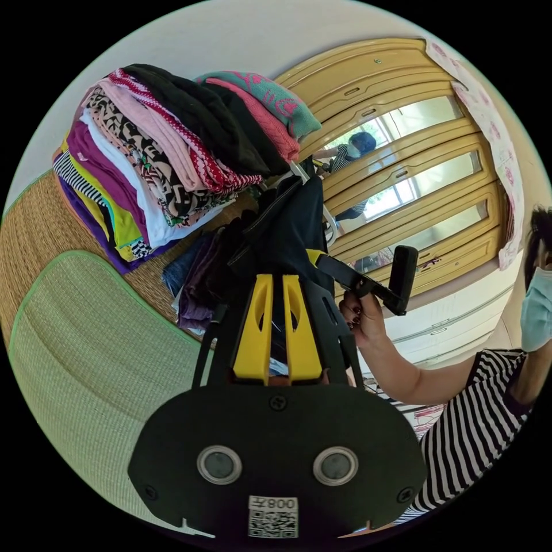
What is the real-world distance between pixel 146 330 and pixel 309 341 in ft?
1.268

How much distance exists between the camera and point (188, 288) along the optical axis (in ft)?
0.972

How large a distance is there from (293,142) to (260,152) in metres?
0.149

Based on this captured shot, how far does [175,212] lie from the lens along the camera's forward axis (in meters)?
0.176

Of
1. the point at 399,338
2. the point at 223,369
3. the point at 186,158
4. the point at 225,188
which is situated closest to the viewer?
the point at 223,369

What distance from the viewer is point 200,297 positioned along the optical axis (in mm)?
299

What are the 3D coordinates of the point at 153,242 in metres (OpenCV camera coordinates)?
(-0.209, -0.063, 0.216)

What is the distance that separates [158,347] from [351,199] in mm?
1116

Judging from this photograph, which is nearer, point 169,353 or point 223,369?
point 223,369

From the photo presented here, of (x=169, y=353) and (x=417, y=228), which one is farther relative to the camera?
(x=417, y=228)

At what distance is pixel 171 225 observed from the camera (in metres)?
0.197

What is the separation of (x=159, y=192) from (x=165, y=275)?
0.648 ft

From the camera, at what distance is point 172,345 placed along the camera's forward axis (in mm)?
320

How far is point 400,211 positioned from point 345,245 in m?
0.445

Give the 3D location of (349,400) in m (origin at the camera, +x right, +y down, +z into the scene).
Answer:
(0.025, 0.043, 0.046)

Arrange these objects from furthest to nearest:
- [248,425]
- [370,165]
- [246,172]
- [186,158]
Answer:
[370,165], [246,172], [186,158], [248,425]

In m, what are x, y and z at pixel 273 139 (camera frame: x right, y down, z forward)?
(-0.020, -0.504, 0.448)

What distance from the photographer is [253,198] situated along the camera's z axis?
0.794m

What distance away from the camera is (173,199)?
0.563 ft

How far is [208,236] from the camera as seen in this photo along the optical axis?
0.399 meters

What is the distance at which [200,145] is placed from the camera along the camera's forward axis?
138mm

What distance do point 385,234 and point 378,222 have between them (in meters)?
0.100

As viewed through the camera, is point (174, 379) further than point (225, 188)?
Yes
